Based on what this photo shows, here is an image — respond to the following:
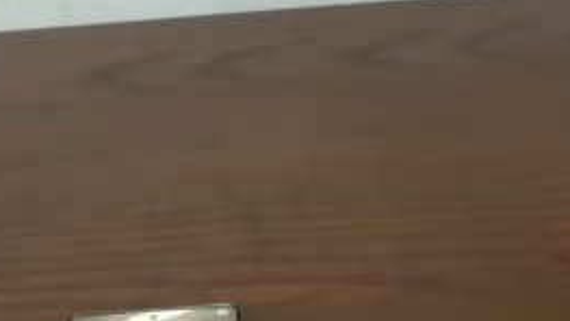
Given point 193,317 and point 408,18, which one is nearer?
point 193,317

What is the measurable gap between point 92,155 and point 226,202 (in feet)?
0.318

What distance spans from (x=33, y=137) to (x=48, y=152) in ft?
0.074

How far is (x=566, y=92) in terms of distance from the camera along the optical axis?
19.57 inches

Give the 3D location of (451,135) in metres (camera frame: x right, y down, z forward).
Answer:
(0.107, -0.017, 0.452)

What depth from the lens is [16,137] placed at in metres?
0.450

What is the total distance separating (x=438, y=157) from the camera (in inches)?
17.05

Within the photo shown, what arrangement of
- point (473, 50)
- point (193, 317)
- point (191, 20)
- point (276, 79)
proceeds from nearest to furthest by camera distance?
point (193, 317)
point (276, 79)
point (473, 50)
point (191, 20)

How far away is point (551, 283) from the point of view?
1.131ft

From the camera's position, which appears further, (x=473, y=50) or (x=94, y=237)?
(x=473, y=50)

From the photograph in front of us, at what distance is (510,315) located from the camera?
0.328 metres

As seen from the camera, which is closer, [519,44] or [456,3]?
[519,44]

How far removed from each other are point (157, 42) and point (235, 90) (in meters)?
0.104

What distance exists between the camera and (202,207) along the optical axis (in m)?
0.394

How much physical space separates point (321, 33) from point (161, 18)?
14.1 cm

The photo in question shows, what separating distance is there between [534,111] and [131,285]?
29.2 cm

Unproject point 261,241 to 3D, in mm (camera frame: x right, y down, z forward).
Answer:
(-12, 41, 370)

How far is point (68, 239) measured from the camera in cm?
37.2

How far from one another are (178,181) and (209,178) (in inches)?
0.69

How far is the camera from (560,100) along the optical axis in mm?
488

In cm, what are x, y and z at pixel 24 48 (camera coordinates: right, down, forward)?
(-20.8, -9.0, 55.8)

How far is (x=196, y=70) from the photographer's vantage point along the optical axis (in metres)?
0.525

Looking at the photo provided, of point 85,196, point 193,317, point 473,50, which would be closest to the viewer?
point 193,317
